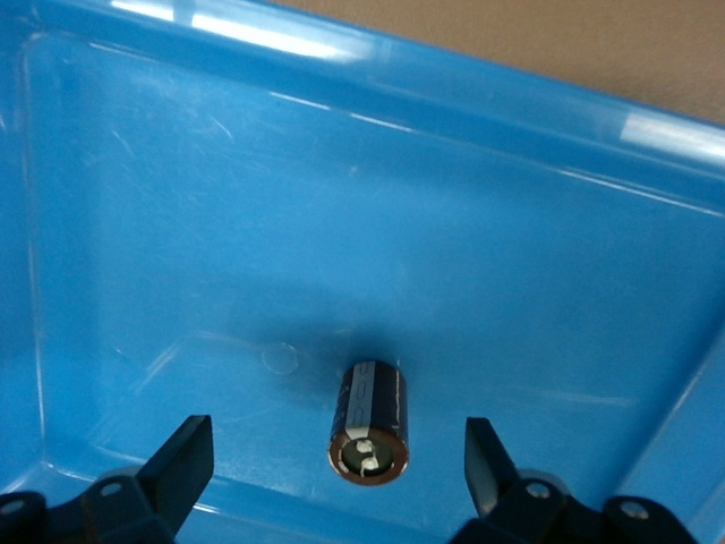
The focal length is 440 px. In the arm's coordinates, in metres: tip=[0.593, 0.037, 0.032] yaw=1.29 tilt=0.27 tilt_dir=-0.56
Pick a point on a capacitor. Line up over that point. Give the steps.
Capacitor: at (368, 453)
Going straight down, the gripper lands at: (338, 443)
Offset right in the picture: about 0.012 m
Offset up in the picture: about -0.001 m
Picture right, in the arm's axes = (cos(yaw), sin(yaw)) = (cos(1.29), sin(1.29)) = (0.277, 0.961)
Picture up, in the arm's axes = (-sin(yaw), cos(yaw)) = (-0.961, 0.277)
Move = offset right * picture right + offset up * picture up = 0.012 * (0.277, 0.961) + (-0.001) * (-0.961, 0.277) = (0.004, 0.011) m
Goal = tip + move = (0.593, 0.037) + (0.004, 0.011) = (0.597, 0.048) m
Length of the move = sqrt(0.004^2 + 0.011^2) = 0.012 m
Lined up before moving (within 0.02 m)? 0.012 < 0.02, so yes
